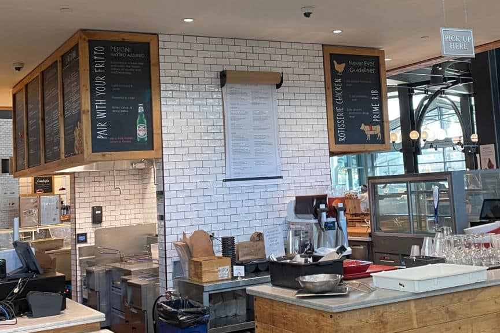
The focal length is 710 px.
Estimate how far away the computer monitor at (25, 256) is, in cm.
492.2
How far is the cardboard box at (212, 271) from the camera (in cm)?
578.9
